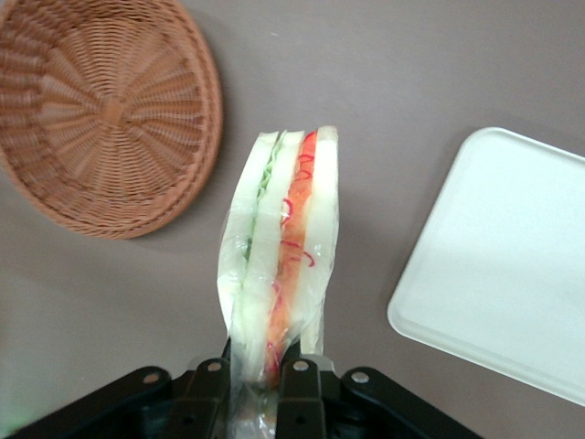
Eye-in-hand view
distance camera to the surface at [156, 296]: 0.489 m.
the plastic-wrapped triangular white-bread sandwich near [278, 274] camera distance: 0.139 m.
the surface at [367, 173] z distance from camera: 0.416 m.
